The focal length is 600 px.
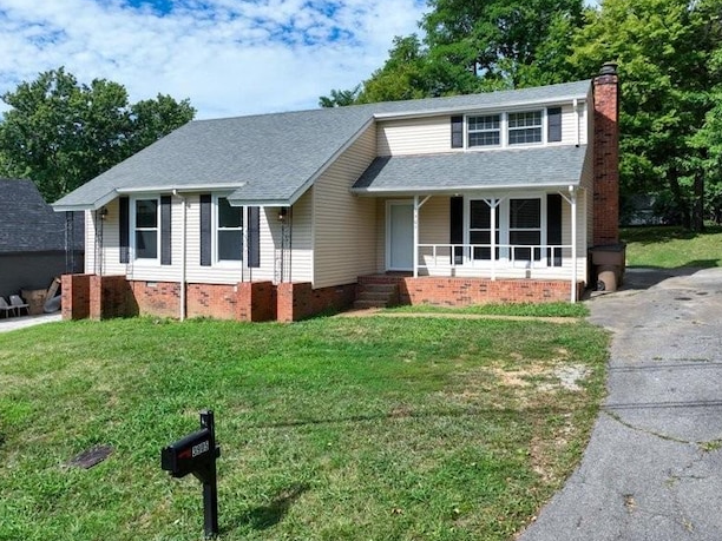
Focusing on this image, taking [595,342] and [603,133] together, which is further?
[603,133]

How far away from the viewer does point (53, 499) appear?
501 centimetres

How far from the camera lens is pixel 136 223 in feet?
51.4

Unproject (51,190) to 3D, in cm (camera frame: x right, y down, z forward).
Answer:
(-1973, -511, 3802)

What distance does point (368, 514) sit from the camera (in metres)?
4.09

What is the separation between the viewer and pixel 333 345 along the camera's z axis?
9.38 m

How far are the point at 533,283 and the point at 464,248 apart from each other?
248 centimetres

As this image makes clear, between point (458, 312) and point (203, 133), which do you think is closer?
point (458, 312)

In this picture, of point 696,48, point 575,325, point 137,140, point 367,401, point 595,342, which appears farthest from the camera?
point 137,140

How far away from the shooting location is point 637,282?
630 inches

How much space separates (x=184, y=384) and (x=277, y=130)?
11453 mm

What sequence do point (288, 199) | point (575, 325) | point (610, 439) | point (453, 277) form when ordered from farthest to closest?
1. point (453, 277)
2. point (288, 199)
3. point (575, 325)
4. point (610, 439)

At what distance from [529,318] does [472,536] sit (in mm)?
8226

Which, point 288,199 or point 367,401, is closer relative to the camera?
point 367,401

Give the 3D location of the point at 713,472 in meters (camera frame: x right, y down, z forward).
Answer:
(2.56, 1.47, 4.36)

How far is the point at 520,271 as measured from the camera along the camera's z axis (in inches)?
565

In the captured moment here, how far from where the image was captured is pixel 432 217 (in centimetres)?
1570

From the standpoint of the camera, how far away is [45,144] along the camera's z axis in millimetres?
36401

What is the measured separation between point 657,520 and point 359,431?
2.56 meters

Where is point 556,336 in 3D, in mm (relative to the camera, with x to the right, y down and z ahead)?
(3064, 1037, 9394)

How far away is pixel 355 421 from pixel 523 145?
11.3m

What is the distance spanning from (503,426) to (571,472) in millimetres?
1016

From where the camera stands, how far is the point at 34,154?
36.5 m
